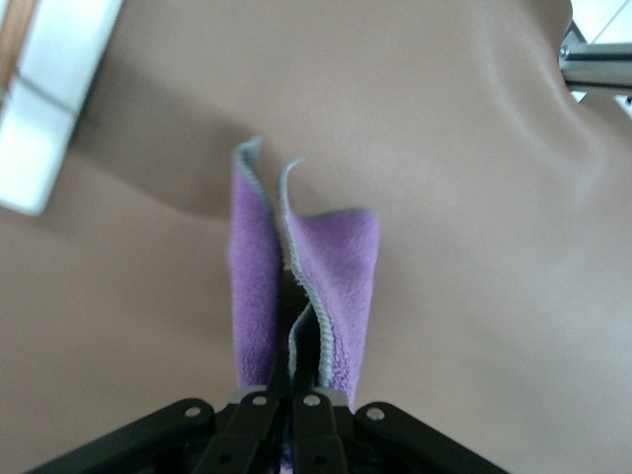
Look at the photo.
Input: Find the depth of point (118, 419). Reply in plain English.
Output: Point (118, 419) lies at roughly 50.5 cm from the camera.
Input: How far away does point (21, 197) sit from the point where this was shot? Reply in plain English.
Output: From the viewpoint of this photo, point (21, 197) is 35.8 cm away.
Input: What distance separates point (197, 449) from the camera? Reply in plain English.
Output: The z-distance from the camera to point (197, 449) is 10.9 cm.
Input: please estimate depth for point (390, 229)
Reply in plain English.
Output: The estimated depth of point (390, 229) from the camera is 49.3 cm.
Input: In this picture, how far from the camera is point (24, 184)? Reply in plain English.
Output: The z-distance from the camera to point (24, 184) is 35.3 cm.
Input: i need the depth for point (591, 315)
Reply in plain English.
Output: The estimated depth of point (591, 315) from the camera is 68.9 cm.
